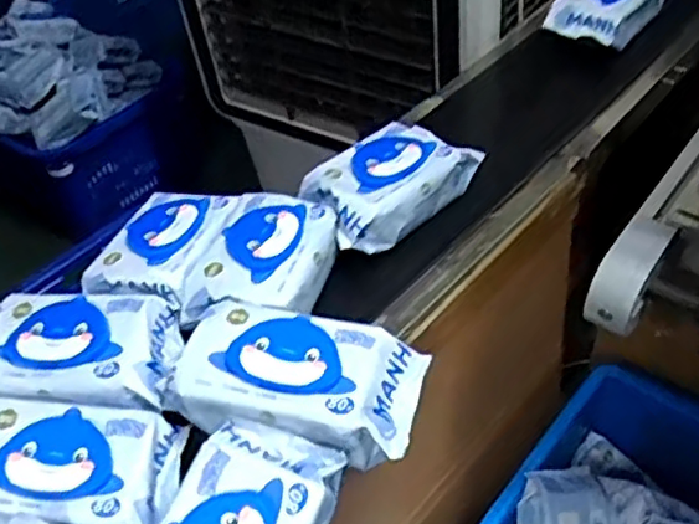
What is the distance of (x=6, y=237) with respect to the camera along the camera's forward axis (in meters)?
2.55

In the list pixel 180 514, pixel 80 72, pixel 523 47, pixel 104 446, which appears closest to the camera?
pixel 180 514

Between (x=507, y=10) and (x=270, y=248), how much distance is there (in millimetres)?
717

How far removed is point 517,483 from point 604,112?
53.9cm

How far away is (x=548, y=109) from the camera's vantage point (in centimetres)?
114.4

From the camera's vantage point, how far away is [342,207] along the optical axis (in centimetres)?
78.0

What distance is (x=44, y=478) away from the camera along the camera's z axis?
61.5 cm

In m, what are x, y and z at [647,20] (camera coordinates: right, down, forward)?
(0.430, -0.348, 1.071)

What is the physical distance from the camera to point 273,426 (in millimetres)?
612

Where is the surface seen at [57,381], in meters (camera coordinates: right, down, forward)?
(-0.252, 0.104, 0.660)

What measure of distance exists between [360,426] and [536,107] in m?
0.73

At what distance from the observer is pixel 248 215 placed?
75.6cm

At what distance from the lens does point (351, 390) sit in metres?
0.61

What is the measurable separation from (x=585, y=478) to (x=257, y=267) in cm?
56.6

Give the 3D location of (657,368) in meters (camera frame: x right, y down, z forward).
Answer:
(0.483, 0.166, 1.164)

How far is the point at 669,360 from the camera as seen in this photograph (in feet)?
3.74

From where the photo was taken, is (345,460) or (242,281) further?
(242,281)

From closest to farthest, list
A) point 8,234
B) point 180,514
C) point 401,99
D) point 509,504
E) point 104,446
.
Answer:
point 180,514 → point 104,446 → point 509,504 → point 401,99 → point 8,234

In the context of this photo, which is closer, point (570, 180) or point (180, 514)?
point (180, 514)

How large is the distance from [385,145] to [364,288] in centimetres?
17.0

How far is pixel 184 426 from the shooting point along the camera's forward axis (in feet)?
2.17

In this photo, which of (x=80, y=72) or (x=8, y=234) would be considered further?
(x=8, y=234)

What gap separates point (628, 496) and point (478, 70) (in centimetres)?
65.4
